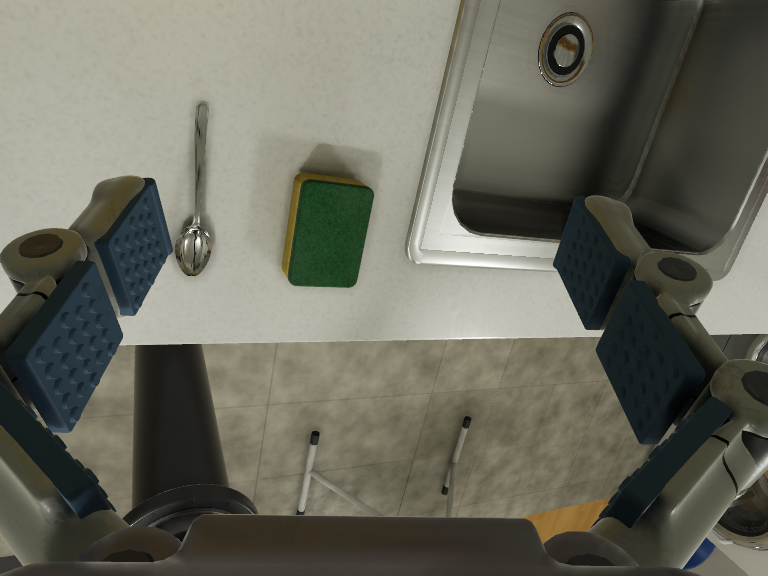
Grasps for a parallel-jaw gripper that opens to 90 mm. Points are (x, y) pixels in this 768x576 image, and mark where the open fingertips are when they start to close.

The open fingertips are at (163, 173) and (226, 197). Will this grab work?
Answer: Yes

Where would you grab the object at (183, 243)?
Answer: [[178, 206], [212, 207]]

